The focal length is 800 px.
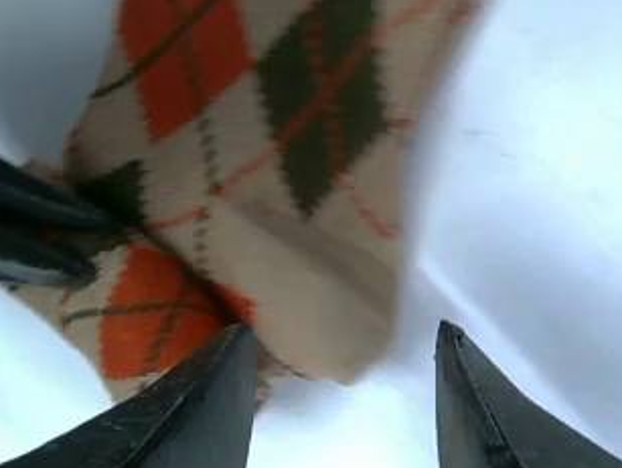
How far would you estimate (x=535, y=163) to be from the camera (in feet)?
0.557

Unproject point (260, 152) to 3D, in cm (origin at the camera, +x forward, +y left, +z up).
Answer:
(18.6, 1.1, 1.9)

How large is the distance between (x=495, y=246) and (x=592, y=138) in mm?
34

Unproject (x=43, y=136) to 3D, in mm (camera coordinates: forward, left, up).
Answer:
(220, 71, 26)

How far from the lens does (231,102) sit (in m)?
0.185

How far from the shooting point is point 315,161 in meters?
0.184

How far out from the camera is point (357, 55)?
0.171 metres

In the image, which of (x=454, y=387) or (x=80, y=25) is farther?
(x=80, y=25)

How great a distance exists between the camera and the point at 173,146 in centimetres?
19.3

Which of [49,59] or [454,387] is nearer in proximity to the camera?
[454,387]

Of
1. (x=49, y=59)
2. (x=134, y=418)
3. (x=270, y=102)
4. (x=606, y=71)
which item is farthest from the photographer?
(x=49, y=59)

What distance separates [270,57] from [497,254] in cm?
6.8

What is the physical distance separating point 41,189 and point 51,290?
3.3 cm

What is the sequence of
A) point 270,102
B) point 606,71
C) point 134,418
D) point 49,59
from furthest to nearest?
1. point 49,59
2. point 270,102
3. point 606,71
4. point 134,418

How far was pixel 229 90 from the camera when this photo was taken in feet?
0.604

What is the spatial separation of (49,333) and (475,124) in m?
0.151

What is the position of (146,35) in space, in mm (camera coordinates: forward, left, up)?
(187, 37, 46)

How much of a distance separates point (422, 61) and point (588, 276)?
61 mm

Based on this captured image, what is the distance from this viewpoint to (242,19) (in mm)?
177

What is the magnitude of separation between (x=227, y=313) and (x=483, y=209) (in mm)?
66

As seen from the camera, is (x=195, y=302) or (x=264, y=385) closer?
(x=195, y=302)

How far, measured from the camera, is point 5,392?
0.272 m

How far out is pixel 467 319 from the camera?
192 millimetres
